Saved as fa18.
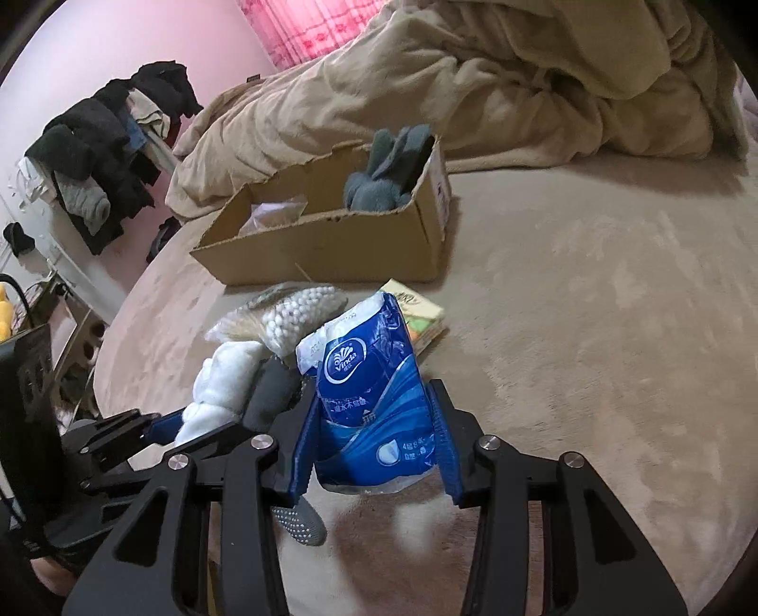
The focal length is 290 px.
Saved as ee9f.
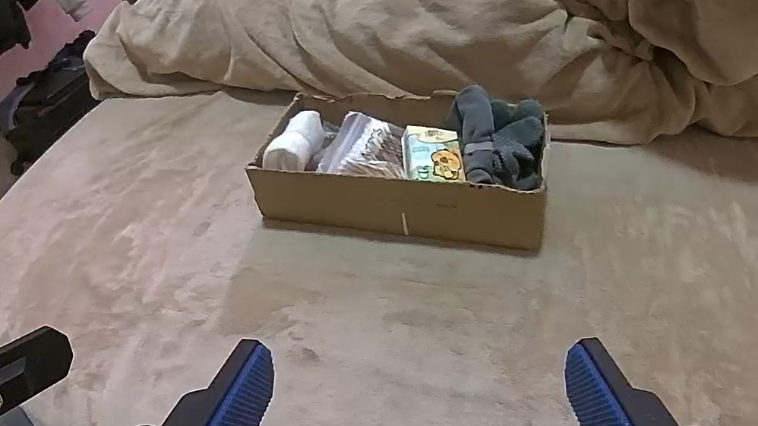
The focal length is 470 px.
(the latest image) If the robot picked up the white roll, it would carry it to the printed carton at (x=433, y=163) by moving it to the right in the frame.
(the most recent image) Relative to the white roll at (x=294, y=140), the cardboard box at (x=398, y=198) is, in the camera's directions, 9.4cm right, 5.2cm down and 2.6cm back.
